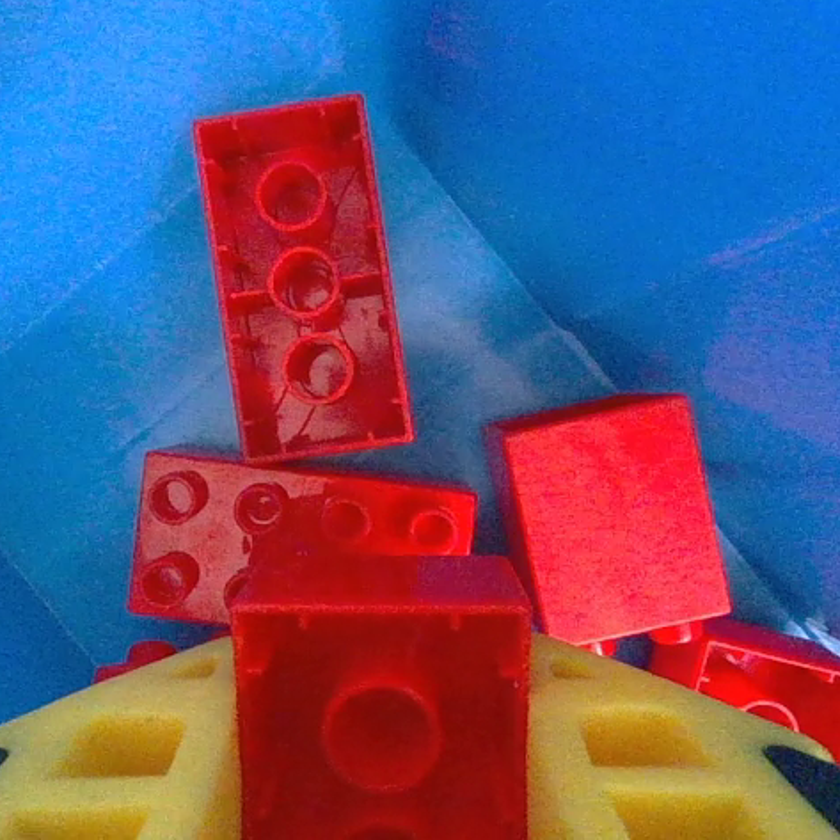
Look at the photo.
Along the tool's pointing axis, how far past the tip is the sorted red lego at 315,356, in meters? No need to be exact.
0.05m

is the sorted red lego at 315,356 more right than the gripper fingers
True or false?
false

